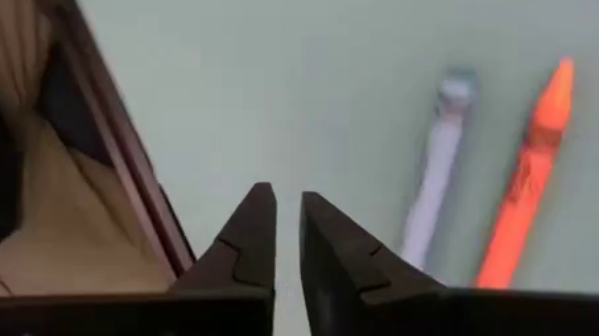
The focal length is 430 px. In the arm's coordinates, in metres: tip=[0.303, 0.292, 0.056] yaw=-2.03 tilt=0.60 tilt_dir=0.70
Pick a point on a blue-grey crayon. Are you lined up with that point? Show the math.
Blue-grey crayon: pixel (432, 173)
Spot straight below the gripper: (360, 173)
Error right in the image ≈ 0.026 m
Error up in the image ≈ 0.003 m
Image right, in the arm's axes = (cos(yaw), sin(yaw)) = (cos(-2.03), sin(-2.03)) = (-0.443, -0.896)
Image up, in the arm's axes = (-sin(yaw), cos(yaw)) = (0.896, -0.443)
Move = error right × image right + error up × image up = 0.026 × (-0.443, -0.896) + 0.003 × (0.896, -0.443) = (-0.009, -0.025) m
New position = tip + move = (0.303, 0.292) + (-0.009, -0.025) = (0.294, 0.267) m
Length of the move = √((-0.009)² + (-0.025)²) = 0.027 m
Lined up (within 0.02 m)? 0.027 ≥ 0.02, so no
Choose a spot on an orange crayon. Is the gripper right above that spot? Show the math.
Orange crayon: pixel (523, 178)
Spot straight below the gripper: (360, 173)
Error right in the image ≈ 0.051 m
Error up in the image ≈ 0.004 m
Image right, in the arm's axes = (cos(yaw), sin(yaw)) = (cos(-2.03), sin(-2.03)) = (-0.443, -0.896)
Image up, in the arm's axes = (-sin(yaw), cos(yaw)) = (0.896, -0.443)
Move = error right × image right + error up × image up = 0.051 × (-0.443, -0.896) + 0.004 × (0.896, -0.443) = (-0.019, -0.047) m
New position = tip + move = (0.303, 0.292) + (-0.019, -0.047) = (0.284, 0.245) m
Length of the move = √((-0.019)² + (-0.047)²) = 0.051 m
Lined up (within 0.02 m)? 0.051 ≥ 0.02, so no
